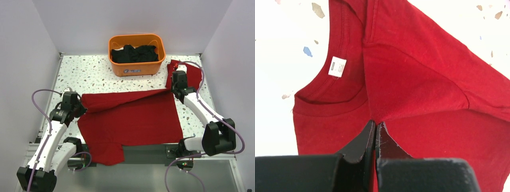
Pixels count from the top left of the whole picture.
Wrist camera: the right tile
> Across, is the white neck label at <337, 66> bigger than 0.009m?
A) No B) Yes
B
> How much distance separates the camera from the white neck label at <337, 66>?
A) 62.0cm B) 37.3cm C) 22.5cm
C
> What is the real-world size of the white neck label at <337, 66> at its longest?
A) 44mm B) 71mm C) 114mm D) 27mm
D
